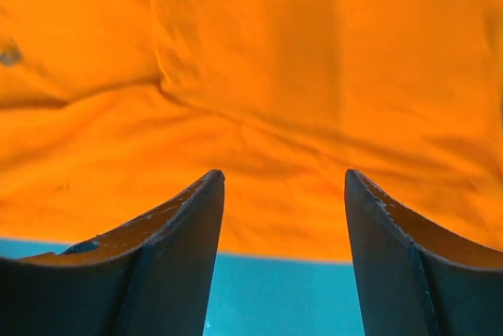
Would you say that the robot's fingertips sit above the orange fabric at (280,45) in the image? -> no
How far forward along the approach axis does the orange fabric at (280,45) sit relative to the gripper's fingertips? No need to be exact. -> 9 centimetres
